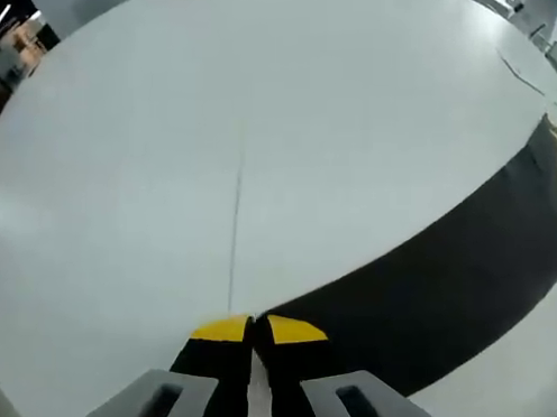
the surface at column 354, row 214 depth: 5 in
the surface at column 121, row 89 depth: 8 in
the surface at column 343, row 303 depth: 5 in
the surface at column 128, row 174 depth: 6 in
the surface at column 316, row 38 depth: 8 in
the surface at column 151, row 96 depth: 8 in
